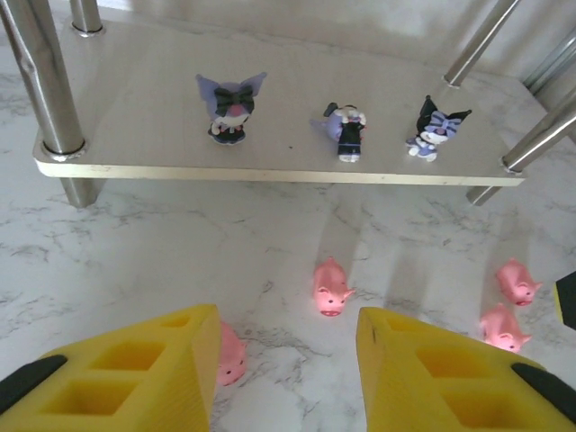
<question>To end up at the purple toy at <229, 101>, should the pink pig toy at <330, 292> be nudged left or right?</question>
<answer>left</answer>
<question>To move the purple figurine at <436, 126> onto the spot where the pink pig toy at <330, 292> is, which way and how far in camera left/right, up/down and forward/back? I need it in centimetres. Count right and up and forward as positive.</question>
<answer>[-10.7, -15.1, -3.9]</answer>
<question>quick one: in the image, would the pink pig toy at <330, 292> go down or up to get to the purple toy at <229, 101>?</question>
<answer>up</answer>
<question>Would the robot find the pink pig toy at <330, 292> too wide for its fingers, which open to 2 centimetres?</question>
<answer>Yes</answer>
